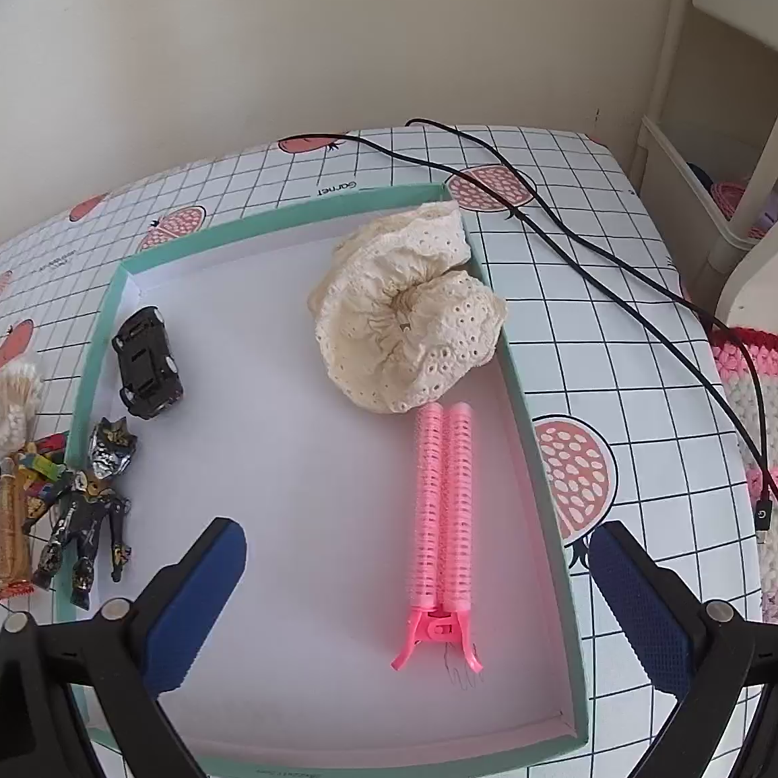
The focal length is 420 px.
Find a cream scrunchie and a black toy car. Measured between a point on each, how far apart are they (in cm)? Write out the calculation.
Cream scrunchie: at (378, 325), depth ~ 18.8 cm
Black toy car: at (149, 373), depth ~ 18.0 cm
Offset in the image plane ~ 12.0 cm
Depth offset = 18.8 - 18.0 = 0.8 cm
Straight-line distance = sqrt(offset in the image plane**2 + depth offset**2) = sqrt(12.0**2 + 0.8**2) = 12.0 cm
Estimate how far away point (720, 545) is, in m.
0.153
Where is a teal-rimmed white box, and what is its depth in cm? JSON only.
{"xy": [149, 276], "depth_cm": 23.8}
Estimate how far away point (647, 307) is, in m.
0.216
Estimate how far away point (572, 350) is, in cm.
20.6
